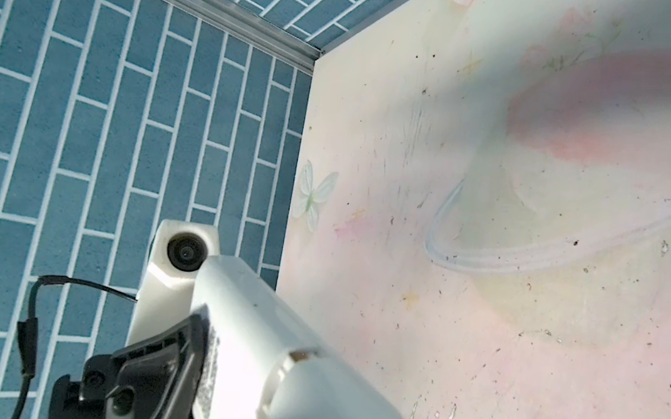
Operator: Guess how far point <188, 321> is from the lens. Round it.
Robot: 16 cm
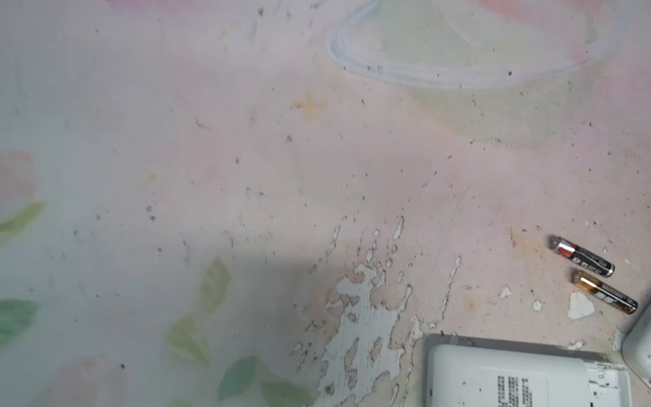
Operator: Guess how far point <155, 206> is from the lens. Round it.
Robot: 23 cm
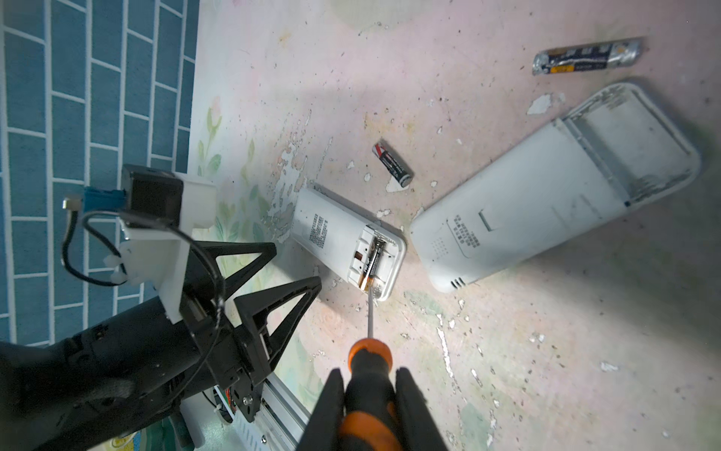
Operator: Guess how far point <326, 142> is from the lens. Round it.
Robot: 26 cm
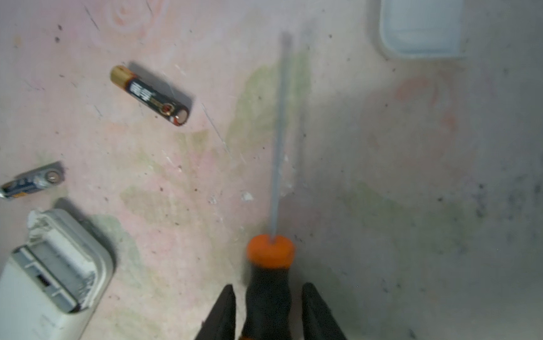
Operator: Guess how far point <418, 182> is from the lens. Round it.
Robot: 9 cm
